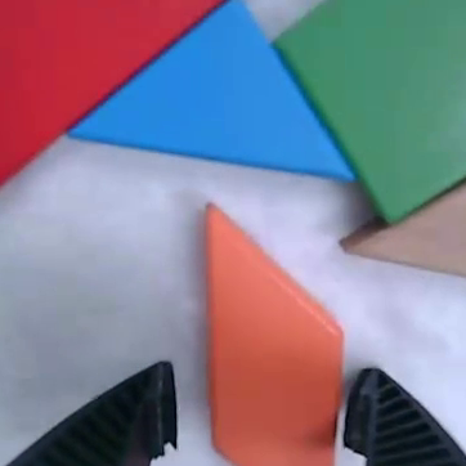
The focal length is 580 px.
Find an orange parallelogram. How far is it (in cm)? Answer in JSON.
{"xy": [272, 366], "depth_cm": 10.4}
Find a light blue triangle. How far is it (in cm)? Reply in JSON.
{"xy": [222, 108], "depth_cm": 8.3}
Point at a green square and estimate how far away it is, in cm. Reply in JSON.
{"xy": [426, 85], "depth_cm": 8.1}
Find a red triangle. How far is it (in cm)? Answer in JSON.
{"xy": [58, 63], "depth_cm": 8.3}
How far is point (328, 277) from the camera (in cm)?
10.3
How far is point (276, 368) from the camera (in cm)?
10.4
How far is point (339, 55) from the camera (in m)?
0.080
